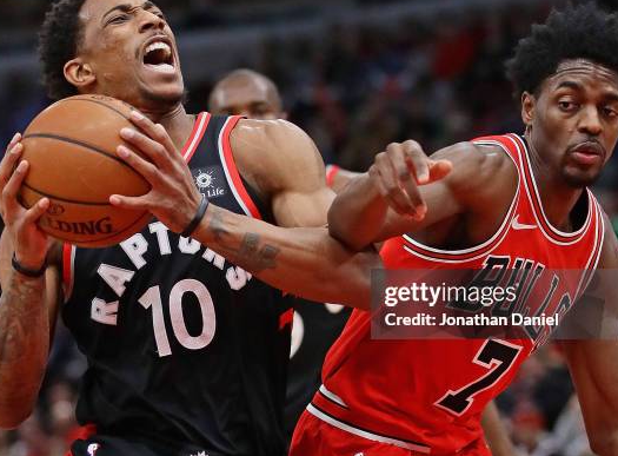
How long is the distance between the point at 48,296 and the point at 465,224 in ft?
4.49

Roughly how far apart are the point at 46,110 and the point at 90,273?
2.06 feet

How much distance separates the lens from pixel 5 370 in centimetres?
382

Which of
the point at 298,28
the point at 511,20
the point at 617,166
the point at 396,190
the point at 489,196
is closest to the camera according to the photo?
the point at 396,190

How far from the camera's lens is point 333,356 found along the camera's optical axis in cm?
417

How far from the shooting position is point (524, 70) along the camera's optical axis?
4269mm

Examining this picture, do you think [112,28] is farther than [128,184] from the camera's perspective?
Yes

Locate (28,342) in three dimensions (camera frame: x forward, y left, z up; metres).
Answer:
(3.77, 0.89, -0.36)

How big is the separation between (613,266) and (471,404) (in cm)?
75

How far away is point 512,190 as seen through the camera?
386 centimetres

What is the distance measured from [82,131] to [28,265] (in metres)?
0.52

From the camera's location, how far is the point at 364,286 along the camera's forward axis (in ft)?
11.4

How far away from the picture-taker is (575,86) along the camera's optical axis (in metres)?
4.02

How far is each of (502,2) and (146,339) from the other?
463 inches

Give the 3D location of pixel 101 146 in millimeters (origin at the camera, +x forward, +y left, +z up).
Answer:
(3268, 570, 223)

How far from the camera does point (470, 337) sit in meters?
3.95

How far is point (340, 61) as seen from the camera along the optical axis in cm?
1508

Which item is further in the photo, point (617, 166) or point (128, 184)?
point (617, 166)

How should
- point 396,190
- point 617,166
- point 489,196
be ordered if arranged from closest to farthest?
1. point 396,190
2. point 489,196
3. point 617,166

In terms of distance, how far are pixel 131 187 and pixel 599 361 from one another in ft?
6.50

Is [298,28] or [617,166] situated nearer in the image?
[617,166]

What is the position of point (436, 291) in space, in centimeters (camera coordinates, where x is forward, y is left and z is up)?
(389, -42, -21)

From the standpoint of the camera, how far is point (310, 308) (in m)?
5.15
